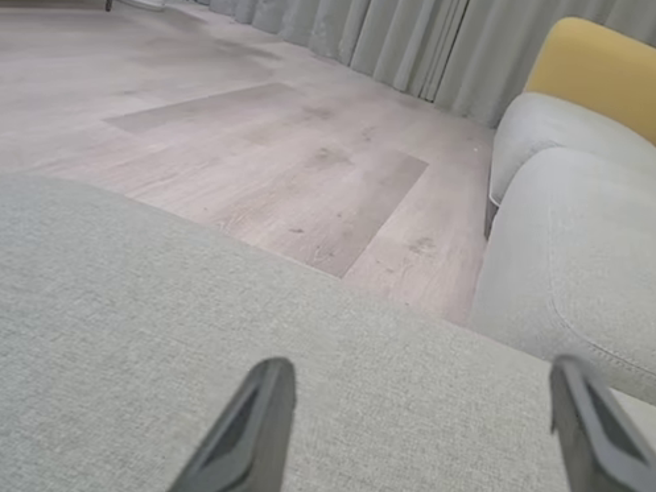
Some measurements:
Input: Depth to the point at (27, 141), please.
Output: It's about 1.44m away.
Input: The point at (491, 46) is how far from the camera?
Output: Roughly 3.50m.
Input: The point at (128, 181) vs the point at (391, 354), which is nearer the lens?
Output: the point at (391, 354)
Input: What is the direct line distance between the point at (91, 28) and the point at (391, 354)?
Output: Estimated: 2.46m.
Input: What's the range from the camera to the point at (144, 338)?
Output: Around 0.31m.
